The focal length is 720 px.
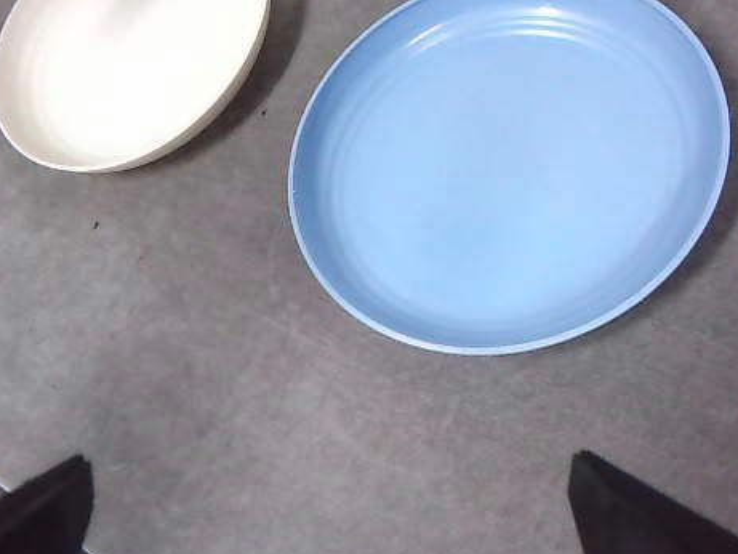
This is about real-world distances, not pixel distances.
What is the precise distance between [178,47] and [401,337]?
246 mm

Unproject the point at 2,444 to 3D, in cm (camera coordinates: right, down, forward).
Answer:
(-20.5, 9.4, 39.3)

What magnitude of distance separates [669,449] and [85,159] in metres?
0.351

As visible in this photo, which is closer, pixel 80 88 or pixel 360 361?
pixel 360 361

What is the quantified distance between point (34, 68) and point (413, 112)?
0.266 metres

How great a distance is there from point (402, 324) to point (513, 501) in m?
0.091

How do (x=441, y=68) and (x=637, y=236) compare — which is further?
(x=441, y=68)

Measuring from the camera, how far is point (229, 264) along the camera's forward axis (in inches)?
15.40

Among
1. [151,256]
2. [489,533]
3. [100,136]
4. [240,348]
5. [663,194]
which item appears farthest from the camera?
[100,136]

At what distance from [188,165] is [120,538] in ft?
0.692

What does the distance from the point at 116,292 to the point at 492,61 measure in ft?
0.793

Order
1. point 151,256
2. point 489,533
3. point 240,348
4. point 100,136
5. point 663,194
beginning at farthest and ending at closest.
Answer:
point 100,136 → point 151,256 → point 240,348 → point 663,194 → point 489,533

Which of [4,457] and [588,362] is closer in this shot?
[588,362]

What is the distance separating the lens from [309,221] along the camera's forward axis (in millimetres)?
364

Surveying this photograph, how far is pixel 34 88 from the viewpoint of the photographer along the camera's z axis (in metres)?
0.468

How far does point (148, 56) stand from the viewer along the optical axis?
45.2cm

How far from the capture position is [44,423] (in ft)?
1.278

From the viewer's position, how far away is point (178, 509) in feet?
1.144

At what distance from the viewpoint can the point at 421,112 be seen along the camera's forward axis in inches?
15.05

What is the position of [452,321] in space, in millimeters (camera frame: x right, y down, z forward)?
(39, 21, 337)

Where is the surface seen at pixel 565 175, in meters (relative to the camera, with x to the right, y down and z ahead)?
(0.092, -0.048, 0.347)

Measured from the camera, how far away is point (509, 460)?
0.313 metres

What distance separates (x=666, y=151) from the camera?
335 mm
